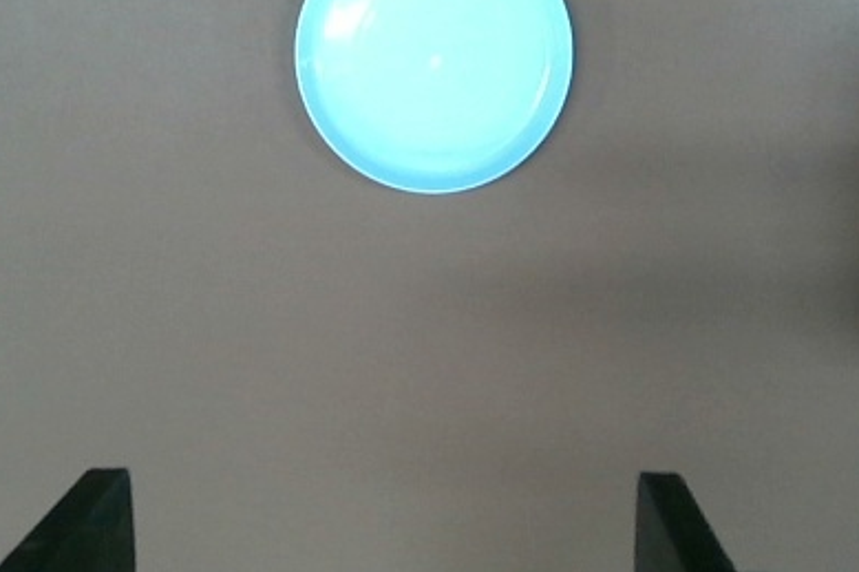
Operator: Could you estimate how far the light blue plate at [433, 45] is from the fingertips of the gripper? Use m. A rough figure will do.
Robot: Roughly 0.45 m.
